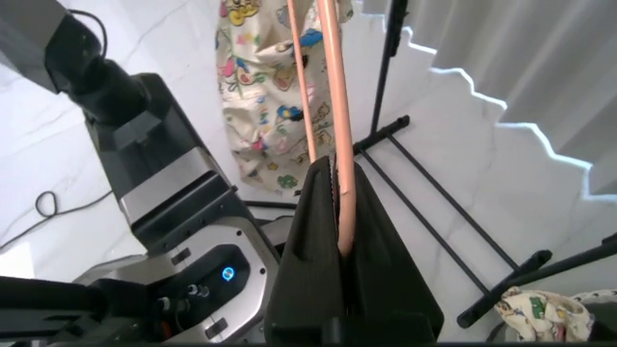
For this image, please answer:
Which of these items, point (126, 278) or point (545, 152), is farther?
point (545, 152)

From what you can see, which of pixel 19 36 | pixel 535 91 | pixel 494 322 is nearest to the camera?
pixel 19 36

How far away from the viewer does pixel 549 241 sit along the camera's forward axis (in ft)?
3.548

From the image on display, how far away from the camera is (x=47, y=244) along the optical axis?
47.04 inches

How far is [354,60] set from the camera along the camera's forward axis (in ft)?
5.240

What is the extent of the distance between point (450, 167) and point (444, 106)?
0.321 metres

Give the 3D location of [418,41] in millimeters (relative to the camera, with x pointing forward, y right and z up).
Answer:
(1588, 591, 677)

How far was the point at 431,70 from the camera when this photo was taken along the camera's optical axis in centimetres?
151.5

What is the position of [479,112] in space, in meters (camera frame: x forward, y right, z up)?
(1.374, 0.786, 0.270)

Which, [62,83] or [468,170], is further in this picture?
[468,170]

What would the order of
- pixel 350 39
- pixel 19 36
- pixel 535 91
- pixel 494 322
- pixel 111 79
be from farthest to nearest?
pixel 350 39, pixel 535 91, pixel 494 322, pixel 111 79, pixel 19 36

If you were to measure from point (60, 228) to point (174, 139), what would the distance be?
43.57 inches

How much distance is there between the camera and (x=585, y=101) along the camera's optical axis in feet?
3.508

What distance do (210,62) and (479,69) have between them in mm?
1333

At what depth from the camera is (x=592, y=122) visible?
1068 millimetres

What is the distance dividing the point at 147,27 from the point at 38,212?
3.967 feet

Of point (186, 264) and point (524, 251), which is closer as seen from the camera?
point (186, 264)

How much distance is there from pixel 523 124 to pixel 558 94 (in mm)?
188

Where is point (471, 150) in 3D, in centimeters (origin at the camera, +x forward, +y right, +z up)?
(128.5, 70.2, 9.0)

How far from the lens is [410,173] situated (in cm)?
125.1

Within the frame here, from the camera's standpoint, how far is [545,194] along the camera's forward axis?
116.6 cm

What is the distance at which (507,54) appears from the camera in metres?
1.222

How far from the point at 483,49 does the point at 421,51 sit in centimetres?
32.6
